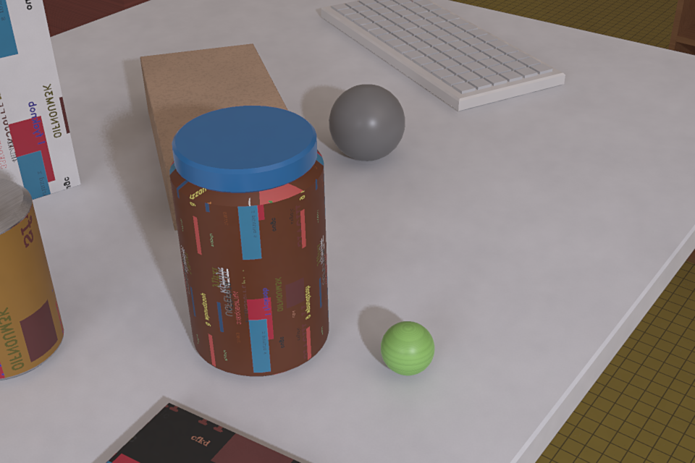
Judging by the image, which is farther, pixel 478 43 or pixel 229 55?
pixel 478 43

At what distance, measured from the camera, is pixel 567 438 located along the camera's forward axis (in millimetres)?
1747

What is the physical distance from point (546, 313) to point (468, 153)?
0.231m

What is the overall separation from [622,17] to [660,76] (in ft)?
9.711

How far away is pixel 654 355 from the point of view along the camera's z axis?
1.947 metres

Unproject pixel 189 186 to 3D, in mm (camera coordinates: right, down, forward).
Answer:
(-88, -25, 491)

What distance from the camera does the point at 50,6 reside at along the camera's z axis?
78.31 inches

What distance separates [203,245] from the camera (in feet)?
1.648

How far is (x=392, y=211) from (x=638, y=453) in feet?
3.979

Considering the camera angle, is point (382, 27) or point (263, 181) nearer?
point (263, 181)

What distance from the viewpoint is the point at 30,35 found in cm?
67.5

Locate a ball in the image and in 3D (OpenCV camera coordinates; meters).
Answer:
(407,348), at (0.036, 0.071, 0.535)

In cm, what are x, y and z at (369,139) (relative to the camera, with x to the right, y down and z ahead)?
(1.9, -7.8, 74.6)

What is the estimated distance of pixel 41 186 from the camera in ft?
2.417

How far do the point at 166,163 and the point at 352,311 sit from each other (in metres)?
0.185

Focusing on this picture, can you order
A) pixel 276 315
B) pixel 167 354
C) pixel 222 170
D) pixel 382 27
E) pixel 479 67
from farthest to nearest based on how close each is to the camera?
pixel 382 27
pixel 479 67
pixel 167 354
pixel 276 315
pixel 222 170

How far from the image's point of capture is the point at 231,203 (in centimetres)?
48.0

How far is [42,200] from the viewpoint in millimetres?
737
